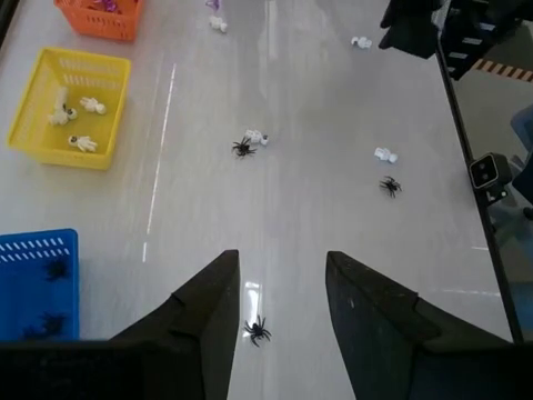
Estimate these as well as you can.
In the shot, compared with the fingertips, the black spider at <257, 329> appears lower.
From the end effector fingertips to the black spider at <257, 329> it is 0.338 meters.
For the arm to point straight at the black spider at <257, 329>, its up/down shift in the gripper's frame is 0.228 meters down.
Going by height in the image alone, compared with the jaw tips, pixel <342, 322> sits lower.
